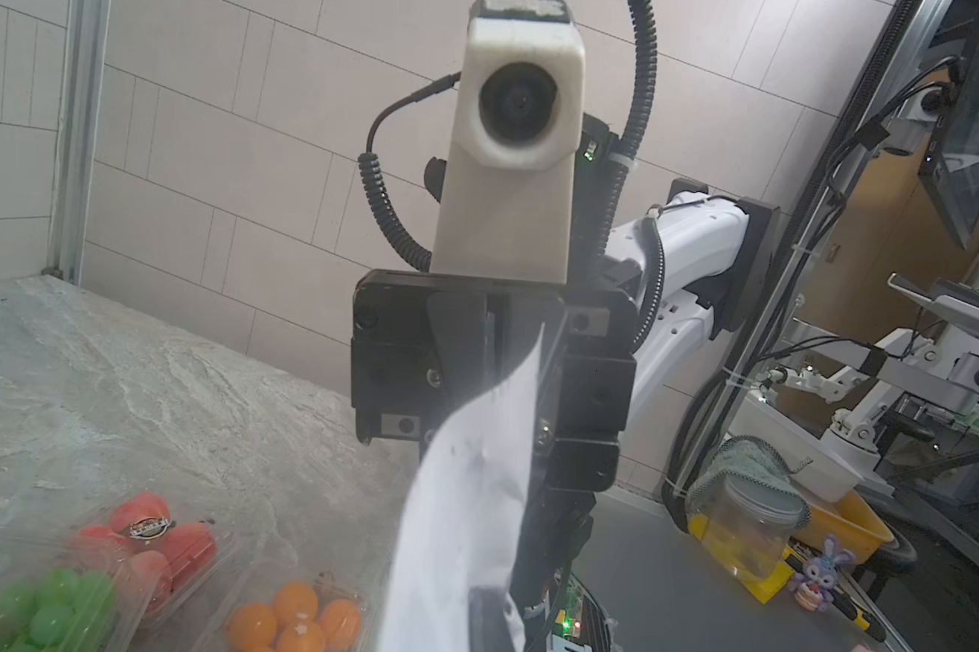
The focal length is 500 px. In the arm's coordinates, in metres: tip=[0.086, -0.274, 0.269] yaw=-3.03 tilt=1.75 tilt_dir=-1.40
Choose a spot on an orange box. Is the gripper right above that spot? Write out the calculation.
Orange box: pixel (288, 646)
Going straight down, the gripper lands: below the image
Error right in the image: about -0.052 m
Error up in the image: about 0.182 m
Image right, in the arm's axes = (cos(yaw), sin(yaw)) = (cos(-3.03), sin(-3.03)) = (-0.994, -0.111)
Image up, in the arm's axes = (-sin(yaw), cos(yaw)) = (0.111, -0.994)
Move = error right * image right + error up * image up = -0.052 * (-0.994, -0.111) + 0.182 * (0.111, -0.994) = (0.072, -0.175) m
Goal = tip + move = (0.086, -0.274) + (0.072, -0.175) = (0.158, -0.449) m
Length of the move = sqrt(0.072^2 + (-0.175)^2) = 0.189 m
Lined up (within 0.02 m)? 0.189 >= 0.02, so no
